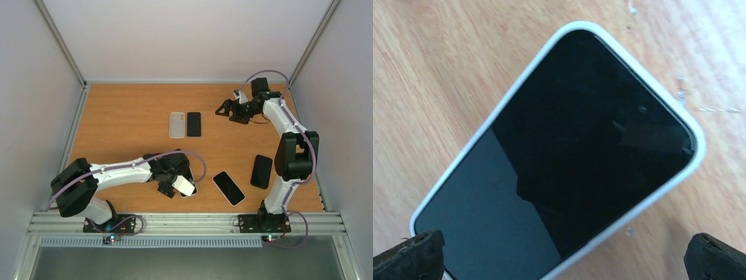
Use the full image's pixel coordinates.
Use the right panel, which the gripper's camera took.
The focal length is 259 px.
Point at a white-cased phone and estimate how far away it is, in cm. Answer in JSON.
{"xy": [559, 164], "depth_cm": 12.1}
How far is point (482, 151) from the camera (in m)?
0.13
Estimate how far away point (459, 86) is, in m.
0.13
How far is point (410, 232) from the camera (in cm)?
16.3
